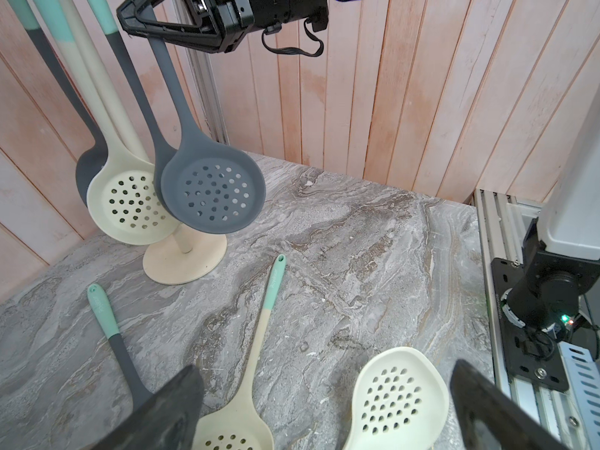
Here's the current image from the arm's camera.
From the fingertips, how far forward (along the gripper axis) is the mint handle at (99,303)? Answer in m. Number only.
0.220
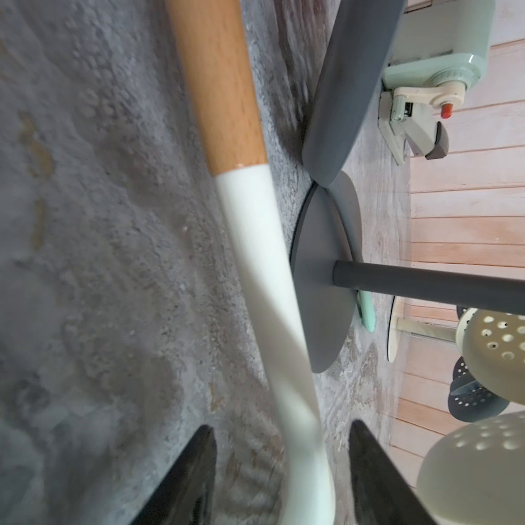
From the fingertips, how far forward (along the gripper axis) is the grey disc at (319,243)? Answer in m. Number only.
0.109
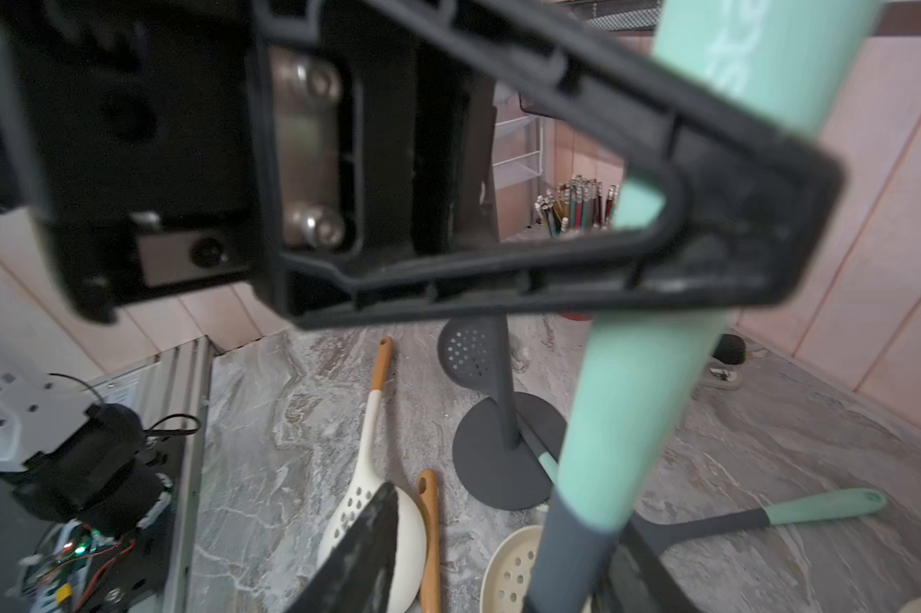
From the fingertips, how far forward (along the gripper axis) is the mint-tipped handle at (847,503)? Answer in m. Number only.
0.164
